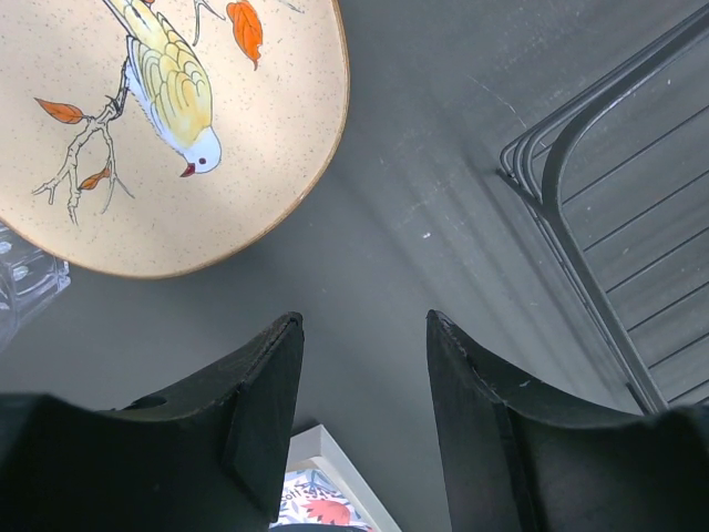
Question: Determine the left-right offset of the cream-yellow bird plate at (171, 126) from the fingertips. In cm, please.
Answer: left: 9.6 cm

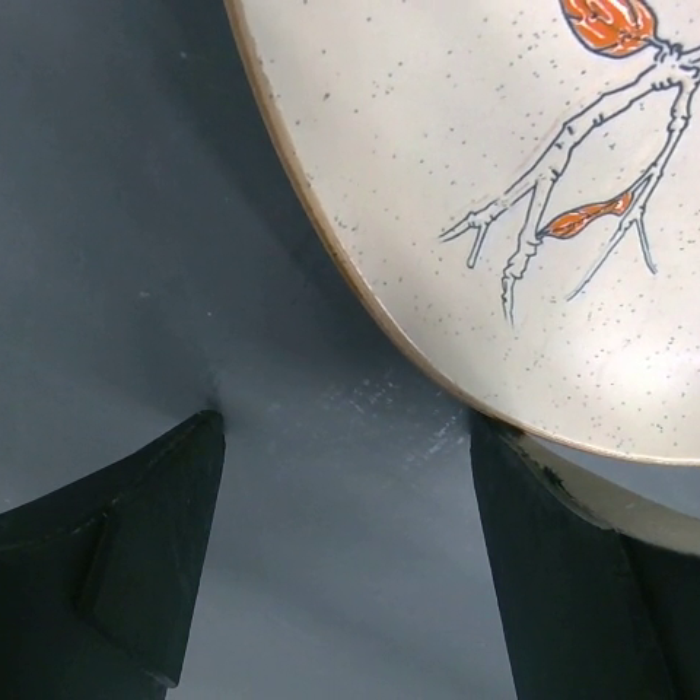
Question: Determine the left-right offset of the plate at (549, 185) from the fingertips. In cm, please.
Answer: right: 3.7 cm

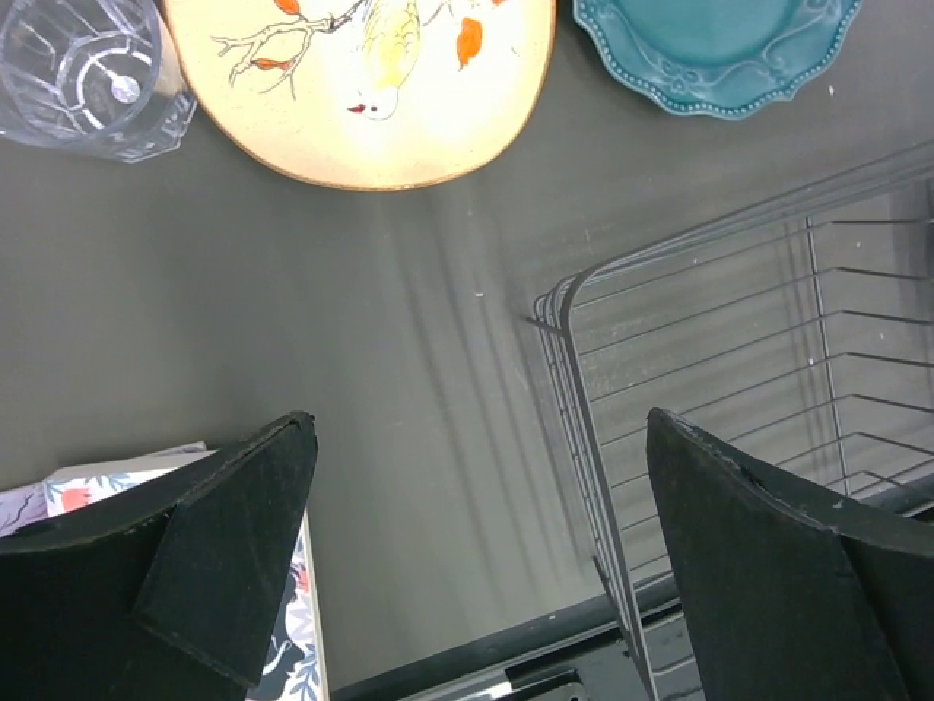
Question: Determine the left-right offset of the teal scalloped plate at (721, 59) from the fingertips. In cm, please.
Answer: right: 15.0 cm

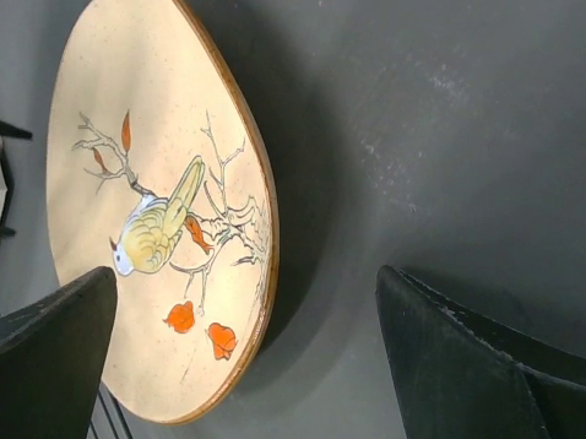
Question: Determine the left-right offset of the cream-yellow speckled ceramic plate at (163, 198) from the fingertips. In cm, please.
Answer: left: 4.2 cm

